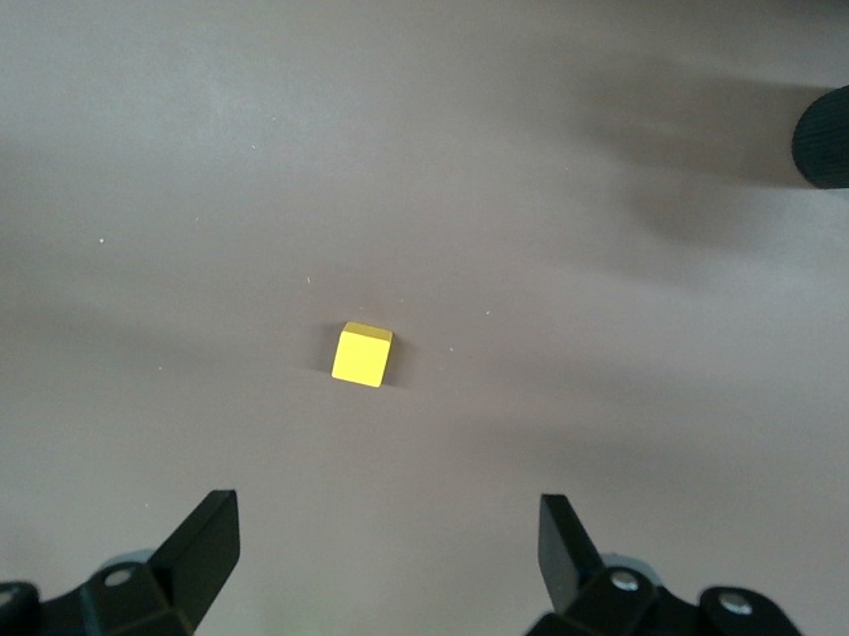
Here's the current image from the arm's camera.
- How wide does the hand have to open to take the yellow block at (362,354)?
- About 2.1 in
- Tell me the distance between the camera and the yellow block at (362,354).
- About 19.9 in
